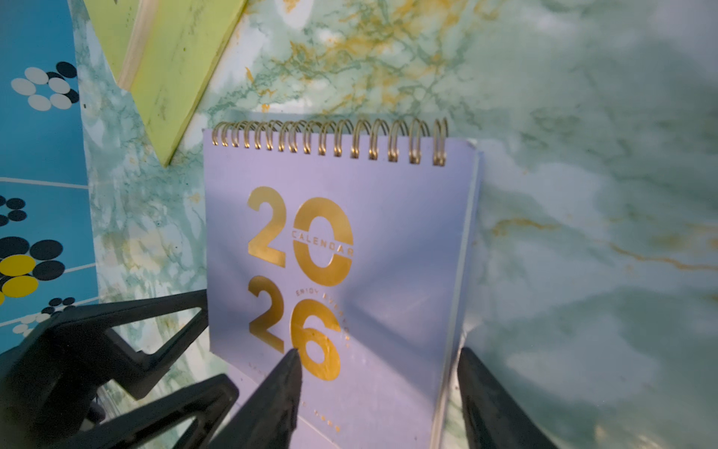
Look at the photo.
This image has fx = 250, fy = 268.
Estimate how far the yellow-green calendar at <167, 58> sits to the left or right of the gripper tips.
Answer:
15.1 cm left
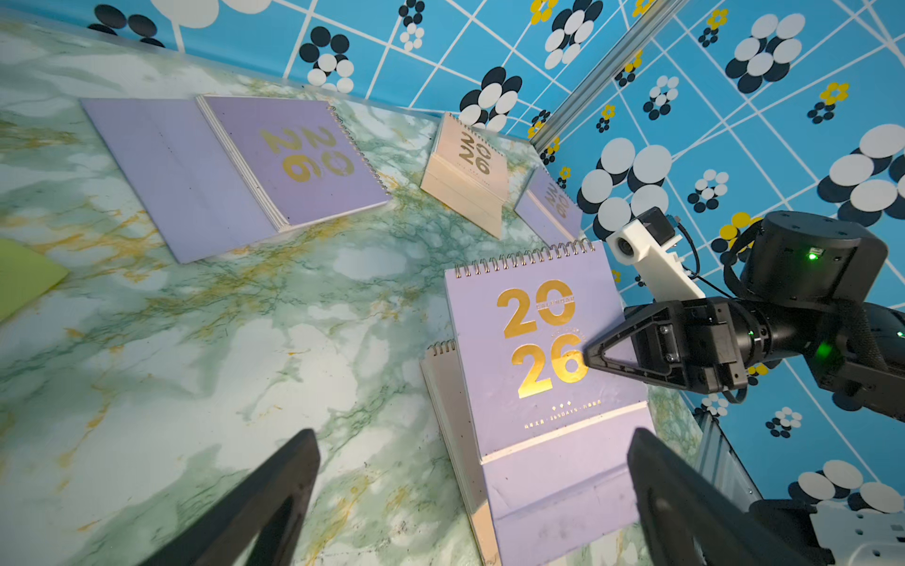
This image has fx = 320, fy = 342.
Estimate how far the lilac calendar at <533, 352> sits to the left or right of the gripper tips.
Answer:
5.4 cm right
